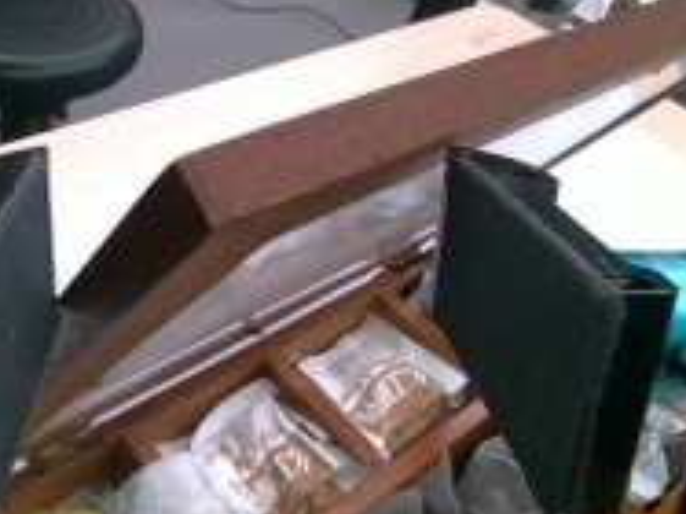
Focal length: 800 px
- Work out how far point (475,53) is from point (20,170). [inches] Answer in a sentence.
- The straight-line distance between point (475,53) and point (20,170) is 25.0 in.
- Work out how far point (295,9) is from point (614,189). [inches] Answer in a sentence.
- The straight-line distance between point (295,9) and point (614,189) is 67.7 in.
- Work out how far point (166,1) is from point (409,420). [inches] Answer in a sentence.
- The straight-line distance between point (166,1) and point (409,420) is 73.8 in.
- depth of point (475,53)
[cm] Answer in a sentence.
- Along the camera's viewing axis, point (475,53) is 68.8 cm out.
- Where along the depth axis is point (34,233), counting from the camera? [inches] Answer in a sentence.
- Relative to the camera, point (34,233) sits at a depth of 3.7 in.
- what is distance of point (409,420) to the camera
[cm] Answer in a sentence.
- In this image, the depth of point (409,420) is roughly 30.0 cm.
